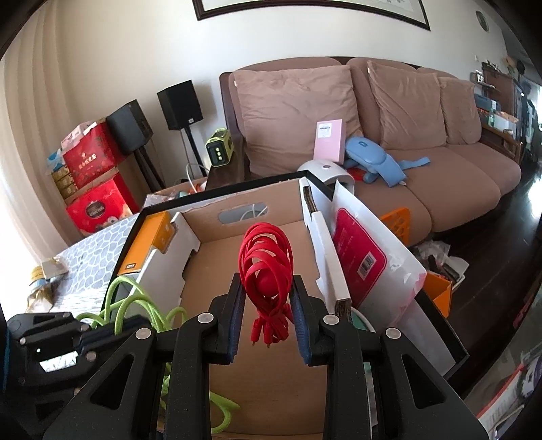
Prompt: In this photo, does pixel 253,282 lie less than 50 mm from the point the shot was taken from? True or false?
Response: false

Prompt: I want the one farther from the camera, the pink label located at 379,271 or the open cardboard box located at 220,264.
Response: the open cardboard box

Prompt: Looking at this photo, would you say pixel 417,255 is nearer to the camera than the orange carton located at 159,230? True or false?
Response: false

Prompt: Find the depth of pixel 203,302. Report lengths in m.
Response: approximately 0.214 m

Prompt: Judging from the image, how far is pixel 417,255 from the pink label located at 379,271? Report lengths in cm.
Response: approximately 73.6 cm

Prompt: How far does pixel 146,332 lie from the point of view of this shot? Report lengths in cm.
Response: approximately 6.6 cm

